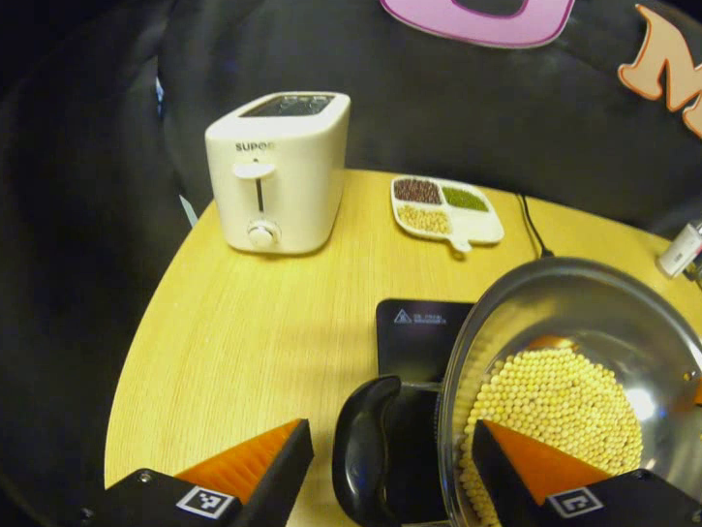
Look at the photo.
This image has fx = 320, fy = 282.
What's the camera depth reading for the spot at (175, 298)? Answer in cm. Just the number.
Answer:
27.7
depth from camera for the black induction cooktop seen at (418, 334)
Answer in cm. Just the number.
Answer:
20.9
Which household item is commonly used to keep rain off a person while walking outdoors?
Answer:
An umbrella
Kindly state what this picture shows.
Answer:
The picture shows a gripper's view of a wooden table with a white toaster, a divided dish of beans or grains, and a metal pan of yellow beans.
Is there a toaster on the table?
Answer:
Yes, there is.
Which is at a greater distance from the camera, the spot at (295, 100) or the spot at (564, 458)?
Answer:
spot at (295, 100)
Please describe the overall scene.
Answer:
A light wooden table stands against a dark backdrop decorated with colourful letter-like shapes. On it are a white toaster, a small divided dish holding beans or grains, and a metal pan containing round yellow beans above a flat black appliance. The orange and black fingers of a gripper are visible at the bottom of the view.
Guess how far the spot at (377, 94) is from the lens. Answer in cm. Just the number.
Answer:
39.3
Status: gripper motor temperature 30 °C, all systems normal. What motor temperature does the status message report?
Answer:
30 °C
